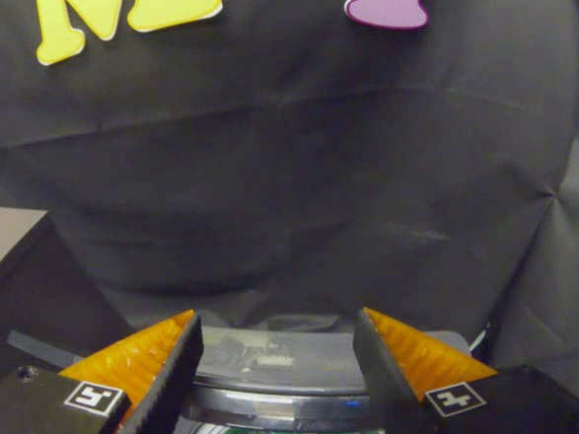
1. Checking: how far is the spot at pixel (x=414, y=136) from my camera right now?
0.534 m
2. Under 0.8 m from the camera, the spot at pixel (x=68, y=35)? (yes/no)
Yes
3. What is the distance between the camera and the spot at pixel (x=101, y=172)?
0.580 m
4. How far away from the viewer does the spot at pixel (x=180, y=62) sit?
0.422 m
